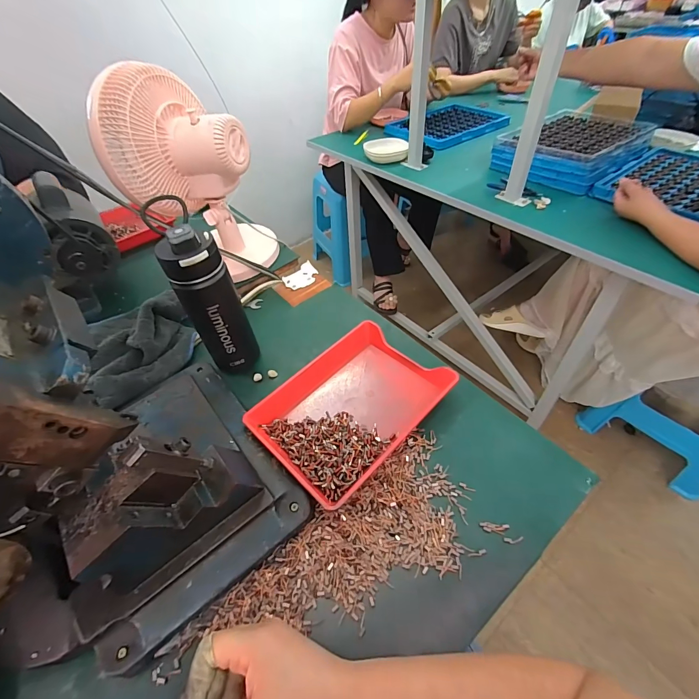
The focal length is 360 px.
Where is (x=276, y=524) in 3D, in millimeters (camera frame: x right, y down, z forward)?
(-78, 187, 382)

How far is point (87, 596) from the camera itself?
336 mm

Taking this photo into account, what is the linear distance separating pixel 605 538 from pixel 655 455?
0.38 metres

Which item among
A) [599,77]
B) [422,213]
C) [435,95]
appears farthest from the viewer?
[422,213]

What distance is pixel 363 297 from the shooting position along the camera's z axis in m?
1.71

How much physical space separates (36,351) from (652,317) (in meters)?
1.22

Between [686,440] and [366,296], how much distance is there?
4.029 ft

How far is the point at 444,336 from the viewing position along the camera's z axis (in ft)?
4.88

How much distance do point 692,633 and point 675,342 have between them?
70.3cm

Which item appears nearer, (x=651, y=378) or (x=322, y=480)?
(x=322, y=480)

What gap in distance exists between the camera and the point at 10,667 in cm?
33.0

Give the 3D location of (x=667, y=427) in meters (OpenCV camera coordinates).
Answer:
(0.942, 0.230, 1.057)

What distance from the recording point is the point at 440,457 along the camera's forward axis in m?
0.44

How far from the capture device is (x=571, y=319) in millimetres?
1201

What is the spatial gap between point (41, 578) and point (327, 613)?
28.9cm

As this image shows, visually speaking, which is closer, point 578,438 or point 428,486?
point 428,486

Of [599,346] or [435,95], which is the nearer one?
[599,346]

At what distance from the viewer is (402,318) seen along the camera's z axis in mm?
1524

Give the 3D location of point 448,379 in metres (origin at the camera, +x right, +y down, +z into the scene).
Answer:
(0.136, 0.040, 0.489)

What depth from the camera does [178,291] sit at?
45.2 centimetres

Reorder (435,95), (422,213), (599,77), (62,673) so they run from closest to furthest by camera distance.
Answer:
1. (62,673)
2. (599,77)
3. (435,95)
4. (422,213)

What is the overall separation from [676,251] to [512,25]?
4.926 ft

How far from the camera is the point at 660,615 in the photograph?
90.1cm
